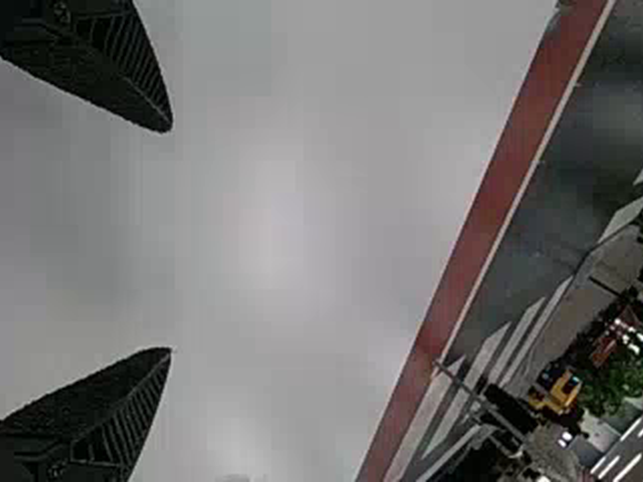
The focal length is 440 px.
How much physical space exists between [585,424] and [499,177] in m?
7.99

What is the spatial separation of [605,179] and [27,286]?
4.97 m

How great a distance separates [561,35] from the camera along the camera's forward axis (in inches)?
84.30

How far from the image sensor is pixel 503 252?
10.619 ft

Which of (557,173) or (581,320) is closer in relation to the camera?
(557,173)

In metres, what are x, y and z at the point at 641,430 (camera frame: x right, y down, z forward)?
(5.869, 3.482, 7.604)

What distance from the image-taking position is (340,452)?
2.180ft

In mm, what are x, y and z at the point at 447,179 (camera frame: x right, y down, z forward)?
(126, -61, 430)

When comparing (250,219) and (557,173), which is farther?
(557,173)

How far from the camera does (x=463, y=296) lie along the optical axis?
10.343 feet

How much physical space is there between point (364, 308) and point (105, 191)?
30.1cm

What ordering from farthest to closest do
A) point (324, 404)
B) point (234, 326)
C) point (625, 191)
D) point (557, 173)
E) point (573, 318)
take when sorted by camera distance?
1. point (573, 318)
2. point (625, 191)
3. point (557, 173)
4. point (324, 404)
5. point (234, 326)

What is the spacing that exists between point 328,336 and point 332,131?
0.23 m

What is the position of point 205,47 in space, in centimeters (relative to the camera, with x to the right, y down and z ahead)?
(-5.6, -9.4, 21.3)

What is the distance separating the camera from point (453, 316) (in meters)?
3.25

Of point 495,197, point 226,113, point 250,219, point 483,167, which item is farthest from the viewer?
point 495,197

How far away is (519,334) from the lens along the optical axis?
16.628 feet

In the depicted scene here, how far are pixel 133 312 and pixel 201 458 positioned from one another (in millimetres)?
217

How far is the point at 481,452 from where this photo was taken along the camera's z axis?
7.47m

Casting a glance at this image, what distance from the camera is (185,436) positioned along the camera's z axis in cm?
37.8

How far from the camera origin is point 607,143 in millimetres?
3590

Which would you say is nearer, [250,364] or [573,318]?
[250,364]

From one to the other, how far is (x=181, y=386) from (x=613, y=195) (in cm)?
561.0
